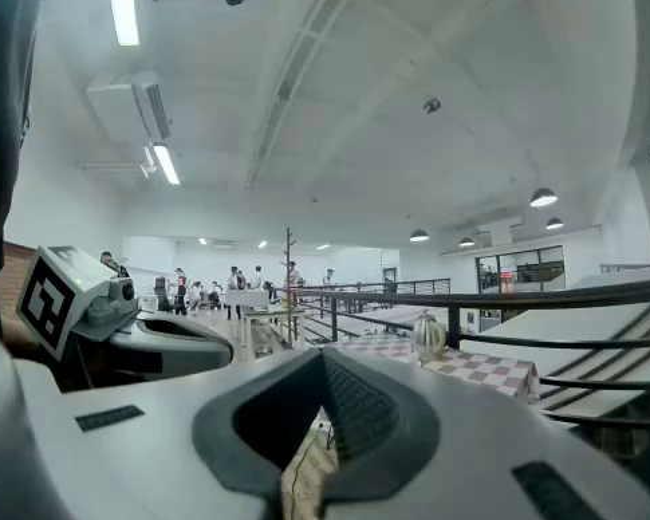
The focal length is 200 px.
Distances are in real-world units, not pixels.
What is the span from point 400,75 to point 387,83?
19.9 centimetres

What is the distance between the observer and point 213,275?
585.4cm

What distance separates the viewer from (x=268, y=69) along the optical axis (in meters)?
1.752

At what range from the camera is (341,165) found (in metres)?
4.043

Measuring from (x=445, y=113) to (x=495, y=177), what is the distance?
2473 mm

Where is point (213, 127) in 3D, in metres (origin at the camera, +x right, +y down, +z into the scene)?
(-1.765, -2.070, 2.600)

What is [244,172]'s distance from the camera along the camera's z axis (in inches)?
153.94

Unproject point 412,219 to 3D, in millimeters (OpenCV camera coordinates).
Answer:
(2620, -1219, 5719)

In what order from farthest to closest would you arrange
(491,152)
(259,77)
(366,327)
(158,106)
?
(366,327) > (491,152) > (259,77) > (158,106)

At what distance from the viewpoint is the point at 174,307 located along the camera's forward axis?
5316mm

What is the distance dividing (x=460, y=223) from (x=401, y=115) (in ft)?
14.382

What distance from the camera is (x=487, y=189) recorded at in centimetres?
425.6

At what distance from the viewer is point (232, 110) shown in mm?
2350

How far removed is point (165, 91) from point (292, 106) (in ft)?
5.857

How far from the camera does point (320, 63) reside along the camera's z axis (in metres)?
1.846

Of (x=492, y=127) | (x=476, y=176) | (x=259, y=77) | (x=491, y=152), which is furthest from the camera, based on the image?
(x=476, y=176)

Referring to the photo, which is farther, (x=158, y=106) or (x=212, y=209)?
(x=212, y=209)

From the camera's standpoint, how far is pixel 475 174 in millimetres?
3886

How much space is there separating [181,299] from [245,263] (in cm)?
241.7

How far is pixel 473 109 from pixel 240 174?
14.919ft

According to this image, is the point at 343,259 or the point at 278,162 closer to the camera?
the point at 278,162

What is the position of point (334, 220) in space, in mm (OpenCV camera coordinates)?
(241, -1016, 5112)

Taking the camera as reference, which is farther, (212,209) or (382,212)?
(382,212)
